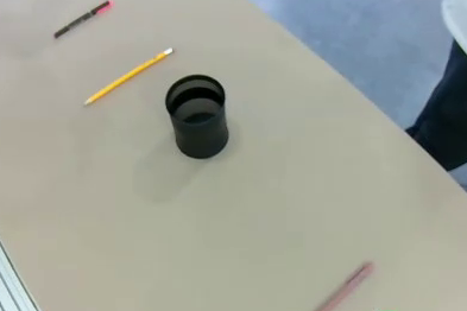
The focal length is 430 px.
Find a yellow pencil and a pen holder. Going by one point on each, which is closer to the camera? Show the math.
Yellow pencil: pixel (107, 89), depth ≈ 69.0 cm
Pen holder: pixel (196, 95), depth ≈ 60.6 cm
Compare the depths: 60.6 < 69.0
Closer to the camera: pen holder
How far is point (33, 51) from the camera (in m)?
0.73
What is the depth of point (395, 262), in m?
0.58
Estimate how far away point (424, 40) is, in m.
1.94
